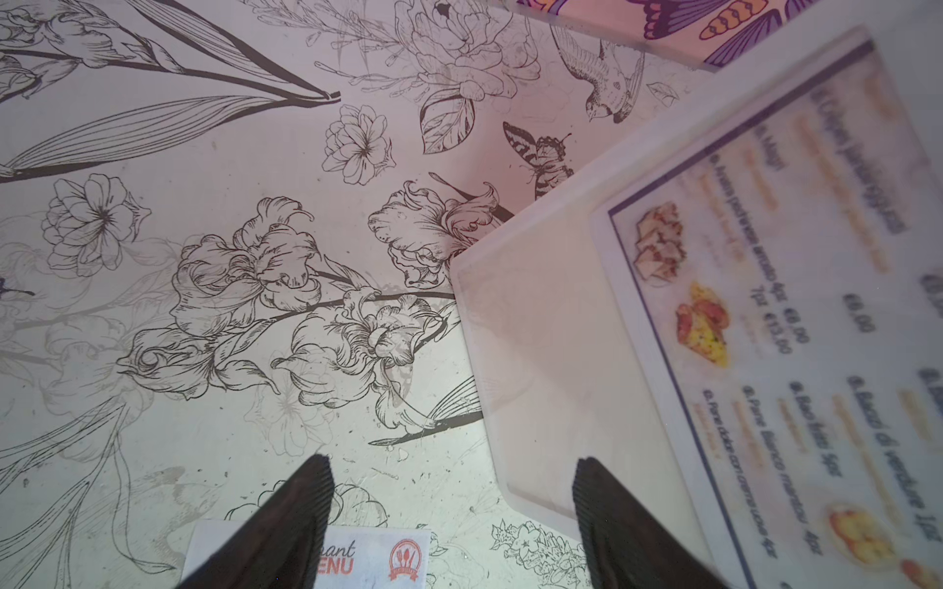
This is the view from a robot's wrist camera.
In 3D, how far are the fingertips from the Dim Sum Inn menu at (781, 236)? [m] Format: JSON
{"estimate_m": 0.114}

